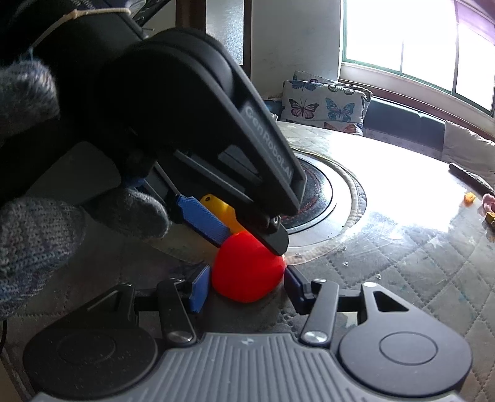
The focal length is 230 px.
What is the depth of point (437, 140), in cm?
124.1
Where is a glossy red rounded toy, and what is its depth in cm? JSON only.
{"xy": [247, 275], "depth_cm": 13.1}
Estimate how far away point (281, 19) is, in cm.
137.7
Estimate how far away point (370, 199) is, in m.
0.283
